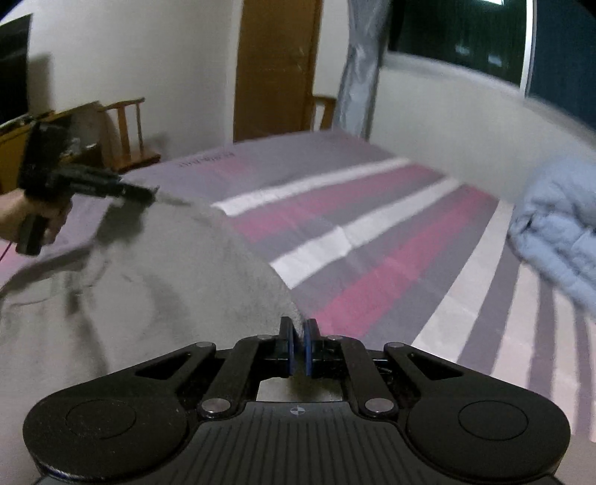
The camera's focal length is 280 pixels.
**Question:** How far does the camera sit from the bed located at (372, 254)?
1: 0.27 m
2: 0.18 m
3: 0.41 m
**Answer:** 3: 0.41 m

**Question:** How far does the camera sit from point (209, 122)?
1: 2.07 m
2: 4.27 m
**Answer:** 1: 2.07 m

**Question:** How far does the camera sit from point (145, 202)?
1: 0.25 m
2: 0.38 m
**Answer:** 2: 0.38 m

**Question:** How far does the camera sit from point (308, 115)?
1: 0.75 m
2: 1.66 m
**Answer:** 2: 1.66 m

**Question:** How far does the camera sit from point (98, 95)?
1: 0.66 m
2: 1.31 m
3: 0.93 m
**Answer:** 2: 1.31 m

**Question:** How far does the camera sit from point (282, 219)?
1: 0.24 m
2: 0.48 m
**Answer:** 2: 0.48 m

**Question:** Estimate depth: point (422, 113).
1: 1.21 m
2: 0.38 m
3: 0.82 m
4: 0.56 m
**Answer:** 1: 1.21 m

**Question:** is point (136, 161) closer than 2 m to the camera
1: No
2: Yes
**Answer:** 2: Yes

